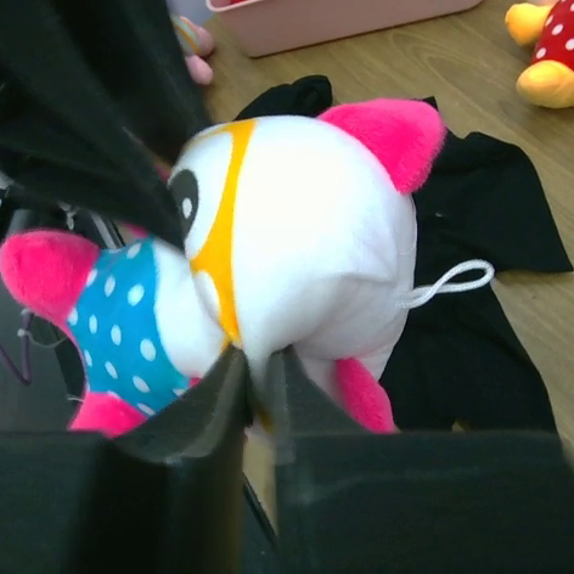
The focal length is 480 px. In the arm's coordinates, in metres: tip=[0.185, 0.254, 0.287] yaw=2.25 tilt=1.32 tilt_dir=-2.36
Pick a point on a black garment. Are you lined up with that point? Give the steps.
Black garment: pixel (460, 364)
Where the gripper would land, going straight down: (261, 347)
Error right in the picture: about 0.054 m
Error up in the picture: about 0.053 m (measured in the arm's xy plane; from this camera angle, the point appears below the landing spot)
Picture right, in the arm's axes = (cos(yaw), sin(yaw)) = (cos(2.25), sin(2.25)) = (-0.628, 0.778)
Picture up, in the arm's axes = (-sin(yaw), cos(yaw)) = (-0.778, -0.628)
Move = error right * picture right + error up * picture up = 0.054 * (-0.628, 0.778) + 0.053 * (-0.778, -0.628) = (-0.075, 0.009) m
Goal = tip + move = (0.185, 0.254) + (-0.075, 0.009) = (0.110, 0.263) m
Length of the move = sqrt((-0.075)^2 + 0.009^2) = 0.076 m
Lined up (within 0.02 m)? 0.076 >= 0.02, so no
